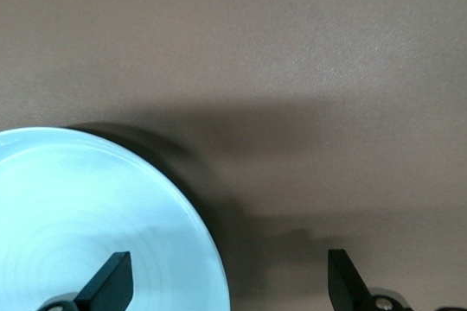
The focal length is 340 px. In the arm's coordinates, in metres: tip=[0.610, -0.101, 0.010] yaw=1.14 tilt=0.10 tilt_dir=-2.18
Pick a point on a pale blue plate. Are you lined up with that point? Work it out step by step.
Pale blue plate: pixel (64, 198)
Going straight down, the gripper lands at: (234, 242)
Error right in the picture ≈ -0.094 m
Error up in the picture ≈ 0.024 m
Picture right, in the arm's axes = (cos(yaw), sin(yaw)) = (cos(1.14), sin(1.14)) = (0.418, 0.909)
Picture up, in the arm's axes = (-sin(yaw), cos(yaw)) = (-0.909, 0.418)
Move = error right × picture right + error up × picture up = -0.094 × (0.418, 0.909) + 0.024 × (-0.909, 0.418) = (-0.061, -0.075) m
Goal = tip + move = (0.610, -0.101) + (-0.061, -0.075) = (0.549, -0.176) m
Distance to move = √((-0.061)² + (-0.075)²) = 0.097 m
Lined up (within 0.02 m)? 0.097 ≥ 0.02, so no
